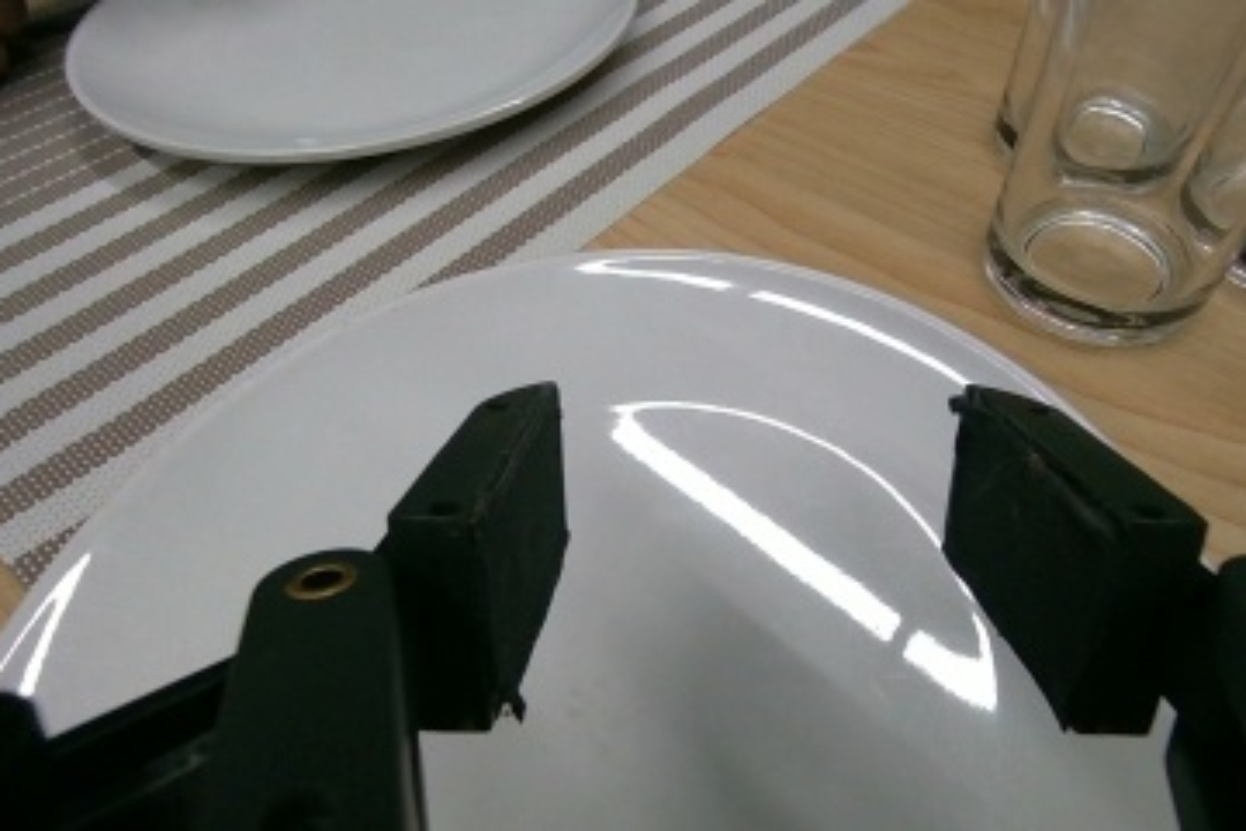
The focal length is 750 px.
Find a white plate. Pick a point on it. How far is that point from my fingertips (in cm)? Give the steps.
Where the fingertips would meet: at (756, 472), depth ≈ 11.2 cm
White plate: at (223, 77), depth ≈ 27.4 cm
Forward = object depth - fingertip depth = 27.4 - 11.2 = 16.2 cm
Right of the fingertips ≈ -18.3 cm
Down from the fingertips ≈ -13.3 cm
Total distance = sqrt(forward^2 + right^2 + down^2) = sqrt(16.2^2 + (-18.3)^2 + (-13.3)^2) = 27.8 cm
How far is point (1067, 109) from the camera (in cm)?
15.8
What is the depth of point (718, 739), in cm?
12.9
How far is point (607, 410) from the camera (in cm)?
17.2
